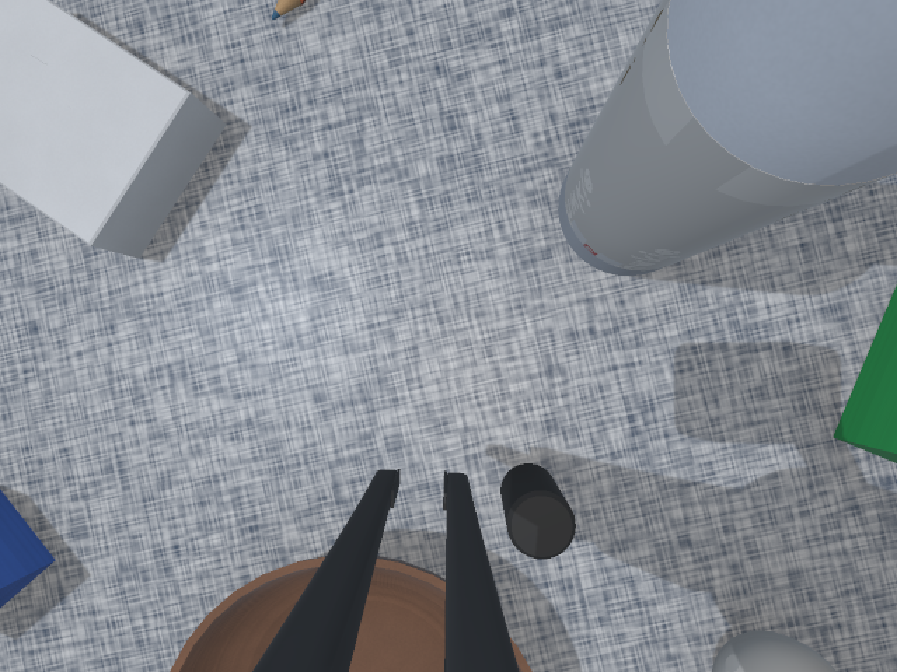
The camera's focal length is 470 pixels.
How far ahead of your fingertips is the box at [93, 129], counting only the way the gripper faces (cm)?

Still 5.7 cm.

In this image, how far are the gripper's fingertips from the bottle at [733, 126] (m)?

Looks like 0.109 m.

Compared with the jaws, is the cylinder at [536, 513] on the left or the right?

My answer: right.

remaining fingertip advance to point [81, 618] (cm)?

I'd say 6.7 cm.

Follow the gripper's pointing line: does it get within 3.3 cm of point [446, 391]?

yes

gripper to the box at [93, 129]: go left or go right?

From what I can see, left.

